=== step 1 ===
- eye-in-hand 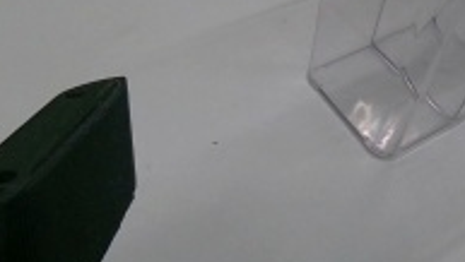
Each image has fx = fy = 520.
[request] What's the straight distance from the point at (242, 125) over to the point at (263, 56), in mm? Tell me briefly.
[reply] Looks like 44 millimetres.
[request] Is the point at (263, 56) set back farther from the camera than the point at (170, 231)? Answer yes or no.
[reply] yes
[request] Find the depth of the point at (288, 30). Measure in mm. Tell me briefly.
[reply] 266 millimetres or so.
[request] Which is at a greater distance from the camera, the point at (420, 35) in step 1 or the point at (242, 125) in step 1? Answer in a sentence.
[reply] The point at (242, 125) in step 1 lies farther out.
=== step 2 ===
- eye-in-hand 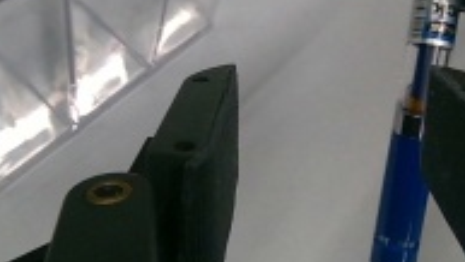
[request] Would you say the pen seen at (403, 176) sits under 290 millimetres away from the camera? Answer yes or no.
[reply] yes
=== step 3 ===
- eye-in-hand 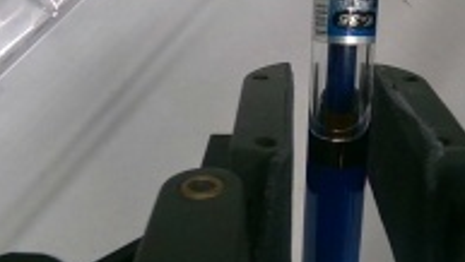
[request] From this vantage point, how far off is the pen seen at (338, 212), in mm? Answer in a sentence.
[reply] I'd say 97 millimetres.
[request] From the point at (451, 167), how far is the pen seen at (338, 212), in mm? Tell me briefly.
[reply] About 27 millimetres.
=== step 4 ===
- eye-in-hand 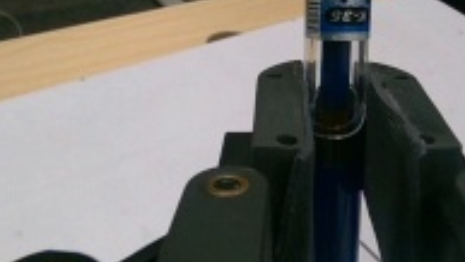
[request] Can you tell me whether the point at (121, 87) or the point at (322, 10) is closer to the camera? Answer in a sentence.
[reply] The point at (322, 10) is closer to the camera.
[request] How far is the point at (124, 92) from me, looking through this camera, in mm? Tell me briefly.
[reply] 382 millimetres.
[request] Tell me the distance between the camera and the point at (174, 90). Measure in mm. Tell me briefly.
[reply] 390 millimetres, roughly.
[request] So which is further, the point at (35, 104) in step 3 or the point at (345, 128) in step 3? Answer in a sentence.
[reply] I think the point at (35, 104) in step 3.
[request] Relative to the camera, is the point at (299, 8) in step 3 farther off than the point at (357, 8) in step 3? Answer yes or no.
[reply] yes
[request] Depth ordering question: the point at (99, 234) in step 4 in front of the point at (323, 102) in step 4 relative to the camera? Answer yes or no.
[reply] no
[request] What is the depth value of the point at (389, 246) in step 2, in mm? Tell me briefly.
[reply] Roughly 129 millimetres from the viewpoint.
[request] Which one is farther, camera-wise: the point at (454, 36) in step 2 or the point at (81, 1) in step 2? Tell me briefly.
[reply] Farther: the point at (81, 1) in step 2
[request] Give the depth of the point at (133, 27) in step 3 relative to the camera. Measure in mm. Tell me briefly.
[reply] Maybe 205 millimetres.
